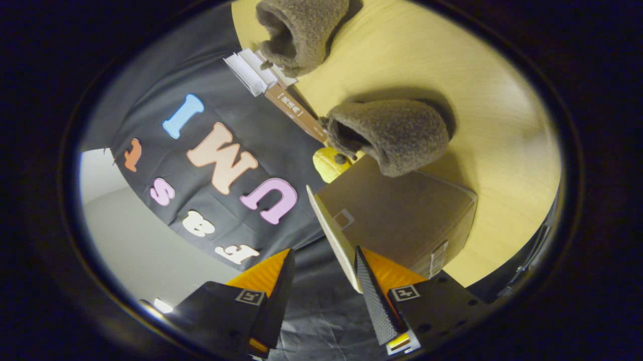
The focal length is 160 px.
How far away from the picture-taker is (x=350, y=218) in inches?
8.82

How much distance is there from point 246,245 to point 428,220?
4.588ft

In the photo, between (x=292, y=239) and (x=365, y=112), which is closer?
(x=365, y=112)

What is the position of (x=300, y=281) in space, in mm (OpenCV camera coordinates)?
(-175, 738, 945)

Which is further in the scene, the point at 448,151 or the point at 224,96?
the point at 224,96

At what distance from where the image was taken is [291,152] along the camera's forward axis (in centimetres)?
95.8

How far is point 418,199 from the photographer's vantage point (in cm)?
18.4

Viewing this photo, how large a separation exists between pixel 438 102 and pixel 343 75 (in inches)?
6.22

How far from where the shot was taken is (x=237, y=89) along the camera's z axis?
66.9 centimetres

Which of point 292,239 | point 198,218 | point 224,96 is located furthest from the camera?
point 292,239

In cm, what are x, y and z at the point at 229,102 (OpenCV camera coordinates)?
(-54.6, -55.3, 69.5)

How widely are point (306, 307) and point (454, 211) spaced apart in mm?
1026

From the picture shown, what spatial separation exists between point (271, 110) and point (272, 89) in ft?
1.538

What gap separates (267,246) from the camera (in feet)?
4.111

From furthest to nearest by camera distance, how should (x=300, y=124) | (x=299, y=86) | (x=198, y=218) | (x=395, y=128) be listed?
(x=198, y=218) → (x=300, y=124) → (x=299, y=86) → (x=395, y=128)

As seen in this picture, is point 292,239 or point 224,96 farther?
point 292,239

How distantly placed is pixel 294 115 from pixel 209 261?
5.693ft

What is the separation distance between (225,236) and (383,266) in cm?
136.5

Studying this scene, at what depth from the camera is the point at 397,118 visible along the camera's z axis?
0.362 feet

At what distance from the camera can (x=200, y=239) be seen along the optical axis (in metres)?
1.035

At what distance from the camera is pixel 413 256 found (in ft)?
0.432

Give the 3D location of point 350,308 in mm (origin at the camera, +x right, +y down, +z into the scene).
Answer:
(123, 696, 599)

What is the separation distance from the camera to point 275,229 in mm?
1192
